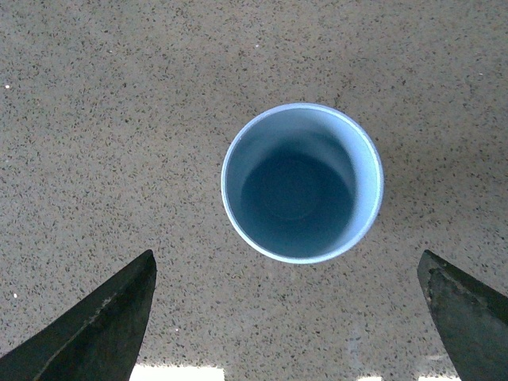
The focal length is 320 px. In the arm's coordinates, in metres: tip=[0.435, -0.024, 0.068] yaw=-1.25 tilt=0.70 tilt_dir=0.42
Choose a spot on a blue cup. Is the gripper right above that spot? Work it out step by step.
Blue cup: pixel (302, 176)
Going straight down, the gripper lands at: (279, 258)
Gap right in the picture ≈ 0.019 m
Gap up in the picture ≈ 0.063 m
Picture right, in the arm's axes = (cos(yaw), sin(yaw)) = (cos(-1.25), sin(-1.25)) = (0.315, -0.949)
Picture up, in the arm's axes = (-sin(yaw), cos(yaw)) = (0.949, 0.315)
Move = gap right · picture right + gap up · picture up = 0.019 · (0.315, -0.949) + 0.063 · (0.949, 0.315) = (0.066, 0.002) m
Target = tip + move = (0.435, -0.024) + (0.066, 0.002) = (0.501, -0.022) m
Length of the move = √(0.066² + 0.002²) = 0.066 m
Lined up (within 0.02 m)? 0.066 ≥ 0.02, so no
